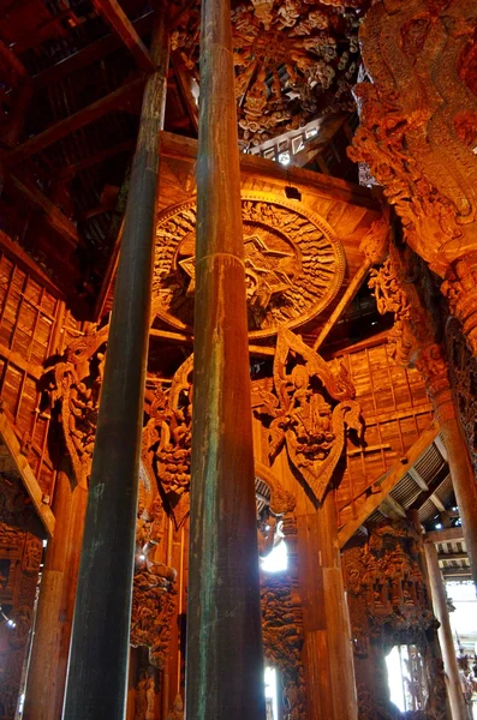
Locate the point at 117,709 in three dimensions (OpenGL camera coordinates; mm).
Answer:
(-763, -2201, -3732)

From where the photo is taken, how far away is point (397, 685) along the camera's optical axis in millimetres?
13828

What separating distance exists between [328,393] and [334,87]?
495 cm

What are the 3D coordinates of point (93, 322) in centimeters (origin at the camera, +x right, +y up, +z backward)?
(-217, 56, -885)

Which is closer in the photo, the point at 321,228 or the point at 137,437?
the point at 137,437

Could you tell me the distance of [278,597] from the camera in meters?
7.43

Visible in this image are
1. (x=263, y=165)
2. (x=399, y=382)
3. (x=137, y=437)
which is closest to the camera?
(x=137, y=437)

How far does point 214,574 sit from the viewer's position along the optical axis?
315cm

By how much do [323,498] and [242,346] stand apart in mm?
4547

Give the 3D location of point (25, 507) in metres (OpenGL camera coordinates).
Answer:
(-2.59, -1.79, -7.22)

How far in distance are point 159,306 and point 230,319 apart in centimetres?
447

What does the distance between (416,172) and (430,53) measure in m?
1.78

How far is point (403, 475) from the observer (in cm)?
787

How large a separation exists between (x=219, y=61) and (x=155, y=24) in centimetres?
354

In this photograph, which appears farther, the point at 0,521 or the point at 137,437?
the point at 0,521

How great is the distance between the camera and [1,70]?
28.4 feet

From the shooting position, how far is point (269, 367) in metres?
9.49

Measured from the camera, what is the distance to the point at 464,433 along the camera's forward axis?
5680 millimetres

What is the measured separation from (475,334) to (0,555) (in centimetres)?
575

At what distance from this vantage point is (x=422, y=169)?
17.1ft

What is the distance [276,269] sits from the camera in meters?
8.24

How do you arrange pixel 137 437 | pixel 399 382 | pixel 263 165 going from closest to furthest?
pixel 137 437, pixel 263 165, pixel 399 382

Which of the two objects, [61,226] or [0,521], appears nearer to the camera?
[0,521]
